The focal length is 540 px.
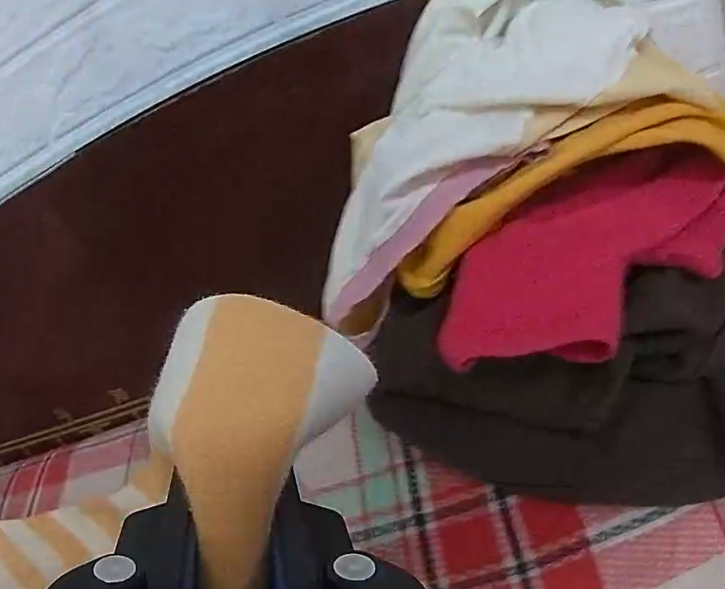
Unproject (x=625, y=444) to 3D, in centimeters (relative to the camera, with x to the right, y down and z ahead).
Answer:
(15.5, 8.0, 27.5)

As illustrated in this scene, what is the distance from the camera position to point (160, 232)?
15.67 inches

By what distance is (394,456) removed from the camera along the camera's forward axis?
0.353 m

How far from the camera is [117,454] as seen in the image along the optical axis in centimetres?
45.0

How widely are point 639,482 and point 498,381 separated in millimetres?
107

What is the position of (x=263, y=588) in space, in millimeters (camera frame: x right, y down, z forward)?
(-15, 51, 83)

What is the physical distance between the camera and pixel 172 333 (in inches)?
17.61

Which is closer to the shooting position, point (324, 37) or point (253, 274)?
point (324, 37)

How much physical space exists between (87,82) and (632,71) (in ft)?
1.231

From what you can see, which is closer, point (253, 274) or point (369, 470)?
point (369, 470)

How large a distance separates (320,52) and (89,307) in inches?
11.22

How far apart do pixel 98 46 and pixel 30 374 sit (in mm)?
320

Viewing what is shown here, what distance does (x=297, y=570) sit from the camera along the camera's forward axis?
76 mm

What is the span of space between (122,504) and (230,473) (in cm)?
37.0

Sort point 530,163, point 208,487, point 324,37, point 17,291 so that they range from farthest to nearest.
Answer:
point 17,291 → point 324,37 → point 530,163 → point 208,487

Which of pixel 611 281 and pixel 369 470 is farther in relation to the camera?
pixel 369 470

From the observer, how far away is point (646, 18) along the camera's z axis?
0.954 ft

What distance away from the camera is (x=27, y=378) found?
452 mm

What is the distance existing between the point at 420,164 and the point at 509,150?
50 mm

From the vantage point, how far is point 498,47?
29.8cm

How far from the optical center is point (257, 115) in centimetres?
36.5

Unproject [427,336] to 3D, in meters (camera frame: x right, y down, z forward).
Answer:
(0.037, 0.023, 0.303)

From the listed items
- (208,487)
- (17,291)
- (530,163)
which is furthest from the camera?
(17,291)
